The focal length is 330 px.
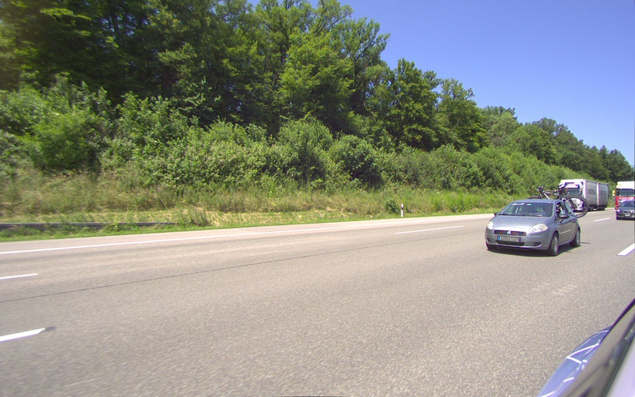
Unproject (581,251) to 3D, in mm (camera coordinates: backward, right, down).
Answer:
(-8902, 7277, 1489)

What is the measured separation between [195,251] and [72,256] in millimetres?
3044

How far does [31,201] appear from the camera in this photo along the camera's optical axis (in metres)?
14.7

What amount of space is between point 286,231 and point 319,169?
13.0m

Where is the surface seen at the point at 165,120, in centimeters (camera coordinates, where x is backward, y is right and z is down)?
(-2380, -1068, -515)

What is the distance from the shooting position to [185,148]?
74.5 feet

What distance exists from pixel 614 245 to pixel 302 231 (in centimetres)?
1095

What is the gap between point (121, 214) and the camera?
16484 millimetres

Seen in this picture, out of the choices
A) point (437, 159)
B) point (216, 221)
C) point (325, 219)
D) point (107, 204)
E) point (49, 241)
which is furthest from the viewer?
point (437, 159)

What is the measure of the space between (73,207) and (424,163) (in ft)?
114

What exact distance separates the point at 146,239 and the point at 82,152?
350 inches

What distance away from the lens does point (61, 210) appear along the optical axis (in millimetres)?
15235

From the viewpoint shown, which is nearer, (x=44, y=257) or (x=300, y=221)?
(x=44, y=257)

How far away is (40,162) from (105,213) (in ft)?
14.3

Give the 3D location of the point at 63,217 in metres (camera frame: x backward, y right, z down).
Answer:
(-13.77, -10.49, 0.93)

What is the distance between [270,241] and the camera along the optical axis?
11505 mm

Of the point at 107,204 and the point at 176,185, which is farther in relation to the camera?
the point at 176,185

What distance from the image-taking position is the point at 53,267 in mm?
7220

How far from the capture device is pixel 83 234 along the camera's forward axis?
1357 cm

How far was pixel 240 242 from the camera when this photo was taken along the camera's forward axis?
11.1m

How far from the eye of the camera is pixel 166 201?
18.5 meters

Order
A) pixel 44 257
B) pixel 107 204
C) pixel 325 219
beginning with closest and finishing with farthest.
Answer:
pixel 44 257 < pixel 107 204 < pixel 325 219

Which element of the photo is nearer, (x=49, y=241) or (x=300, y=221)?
(x=49, y=241)
